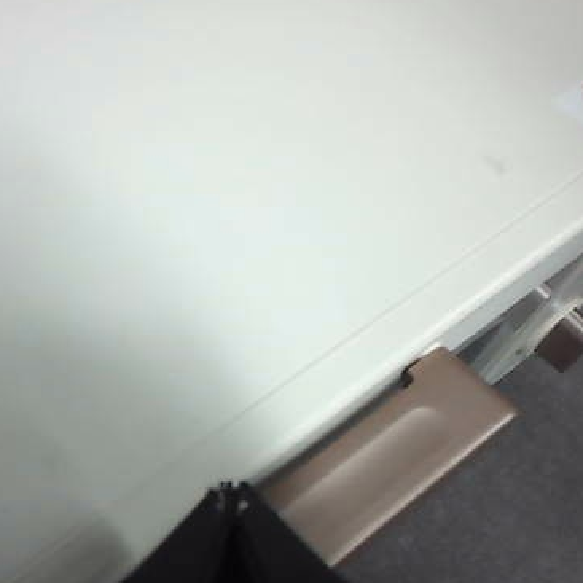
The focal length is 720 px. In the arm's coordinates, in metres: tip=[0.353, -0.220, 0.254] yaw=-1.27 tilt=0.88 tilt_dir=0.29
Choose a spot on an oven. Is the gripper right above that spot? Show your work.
Oven: at (78, 249)
Where the gripper would land: (237, 577)
Offset right in the image: about -0.039 m
Offset up in the image: about 0.082 m
Image right, in the arm's axes = (cos(yaw), sin(yaw)) = (cos(-1.27), sin(-1.27)) = (0.296, -0.955)
Image up, in the arm's axes = (-sin(yaw), cos(yaw)) = (0.955, 0.296)
Move = offset right * image right + offset up * image up = -0.039 * (0.296, -0.955) + 0.082 * (0.955, 0.296) = (0.067, 0.062) m
New position = tip + move = (0.353, -0.220) + (0.067, 0.062) = (0.420, -0.158) m
Distance to move = sqrt(0.067^2 + 0.062^2) = 0.091 m
Lined up (within 0.02 m)? 0.091 >= 0.02, so no
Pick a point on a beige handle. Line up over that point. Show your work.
Beige handle: at (395, 457)
Where the gripper would land: (237, 577)
Offset right in the image: about 0.037 m
Offset up in the image: about 0.028 m
Image right, in the arm's axes = (cos(yaw), sin(yaw)) = (cos(-1.27), sin(-1.27)) = (0.296, -0.955)
Image up, in the arm's axes = (-sin(yaw), cos(yaw)) = (0.955, 0.296)
Move = offset right * image right + offset up * image up = 0.037 * (0.296, -0.955) + 0.028 * (0.955, 0.296) = (0.038, -0.027) m
New position = tip + move = (0.353, -0.220) + (0.038, -0.027) = (0.391, -0.247) m
Distance to move = sqrt(0.038^2 + (-0.027)^2) = 0.047 m
Already lined up (within 0.02 m)? 0.047 >= 0.02, so no
